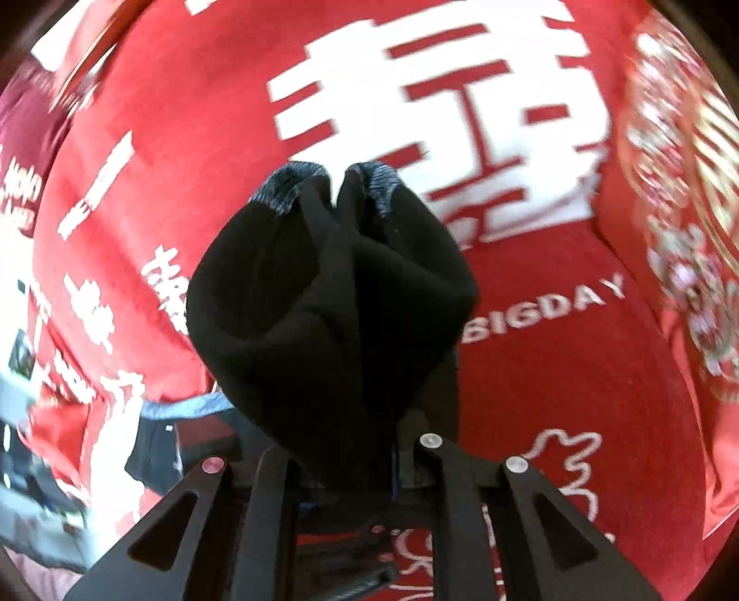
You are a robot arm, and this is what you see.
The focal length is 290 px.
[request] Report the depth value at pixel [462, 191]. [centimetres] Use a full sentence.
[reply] The camera is separated from pixel [462, 191] by 25.8cm.
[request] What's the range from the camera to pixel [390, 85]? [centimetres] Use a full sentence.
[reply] Looking through the camera, pixel [390, 85] is about 19.4cm away.
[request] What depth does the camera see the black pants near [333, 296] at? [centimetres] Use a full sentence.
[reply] The camera is separated from the black pants near [333, 296] by 5.2cm.
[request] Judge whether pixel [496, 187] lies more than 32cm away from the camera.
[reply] No.
